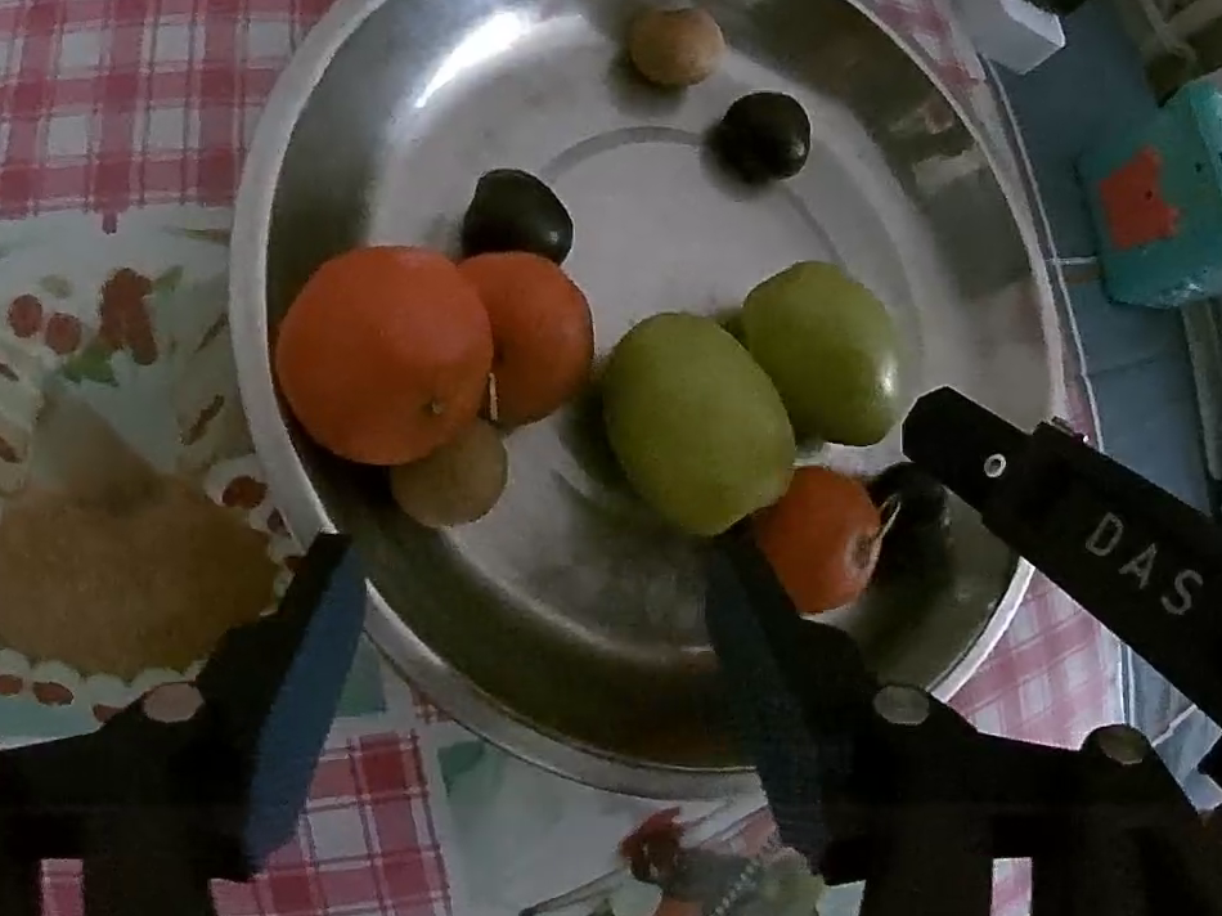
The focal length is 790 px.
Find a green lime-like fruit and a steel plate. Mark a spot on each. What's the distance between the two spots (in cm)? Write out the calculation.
Green lime-like fruit: at (696, 421), depth ≈ 16.0 cm
Steel plate: at (547, 624), depth ≈ 16.9 cm
Gap in the image plane ≈ 5.6 cm
Depth gap = 16.9 − 16.0 = 0.9 cm
Total distance = √(gap in the image plane² + depth gap²) = √(5.6² + 0.9²) = 5.7 cm
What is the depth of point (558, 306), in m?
0.160
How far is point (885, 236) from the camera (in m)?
0.231
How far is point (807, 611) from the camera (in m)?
0.167
